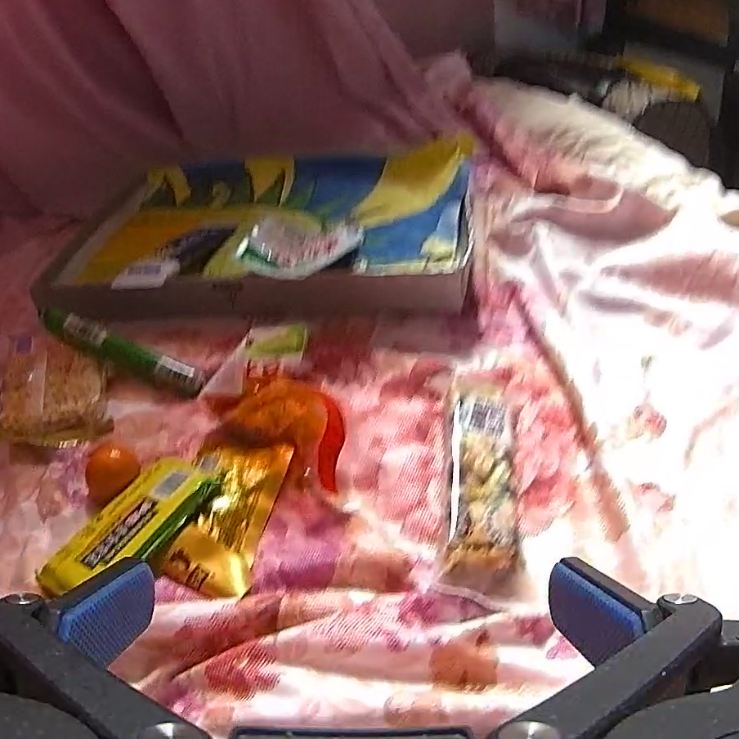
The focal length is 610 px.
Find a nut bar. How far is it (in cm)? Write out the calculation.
Pixel: (480, 490)
Edges: (448, 484), (517, 487)
Size in pixels = √((517 − 448)² + (487 − 484)²) = 69 px
Physical size ≈ 3.4 cm
Depth = focal length × physical size ÷ size in pixels = 610 × 3.4 ÷ 69 = 30.1 cm
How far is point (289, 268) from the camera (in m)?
0.415
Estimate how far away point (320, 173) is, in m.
0.595
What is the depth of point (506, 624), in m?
0.252
